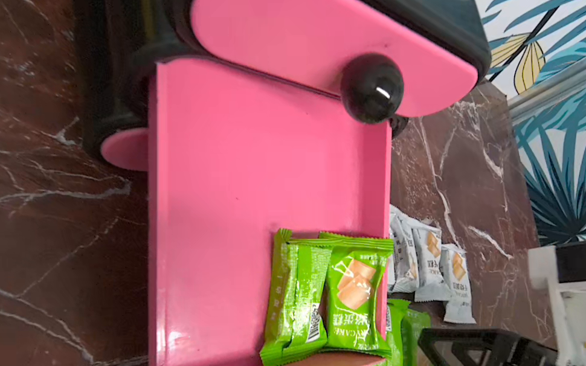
Which is the more faraway one, point (80, 183) or point (191, 23)?
Answer: point (80, 183)
what depth is the drawer @ (228, 196) at
(in cm)
Answer: around 24.4 centimetres
Looking at this photo, is point (585, 182) farther from the camera than point (148, 17)? Answer yes or no.
Answer: yes
